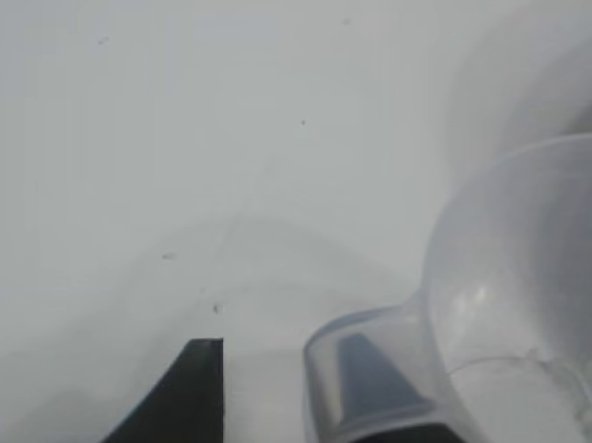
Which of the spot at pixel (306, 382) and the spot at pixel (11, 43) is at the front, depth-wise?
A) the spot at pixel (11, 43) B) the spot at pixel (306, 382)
B
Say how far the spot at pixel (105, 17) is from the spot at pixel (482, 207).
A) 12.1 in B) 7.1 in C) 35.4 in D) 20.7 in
B
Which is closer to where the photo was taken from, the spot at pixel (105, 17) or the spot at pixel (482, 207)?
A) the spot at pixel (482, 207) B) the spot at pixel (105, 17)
A
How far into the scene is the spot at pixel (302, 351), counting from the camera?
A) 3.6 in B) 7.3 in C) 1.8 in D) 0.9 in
B
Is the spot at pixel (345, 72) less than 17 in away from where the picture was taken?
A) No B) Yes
B
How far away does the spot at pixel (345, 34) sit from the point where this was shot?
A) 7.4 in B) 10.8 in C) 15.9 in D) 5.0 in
B
